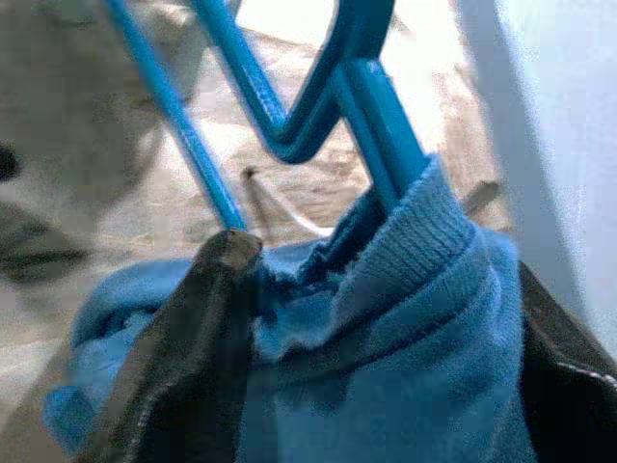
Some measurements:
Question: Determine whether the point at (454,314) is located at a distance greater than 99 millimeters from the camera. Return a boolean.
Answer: False

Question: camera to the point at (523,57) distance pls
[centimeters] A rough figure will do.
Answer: 34 centimeters

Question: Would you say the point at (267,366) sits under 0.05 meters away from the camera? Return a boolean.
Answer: False

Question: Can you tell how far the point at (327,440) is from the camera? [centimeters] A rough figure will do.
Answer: 8 centimeters

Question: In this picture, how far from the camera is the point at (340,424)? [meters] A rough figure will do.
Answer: 0.08 meters

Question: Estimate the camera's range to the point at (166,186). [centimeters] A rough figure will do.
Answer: 85 centimeters

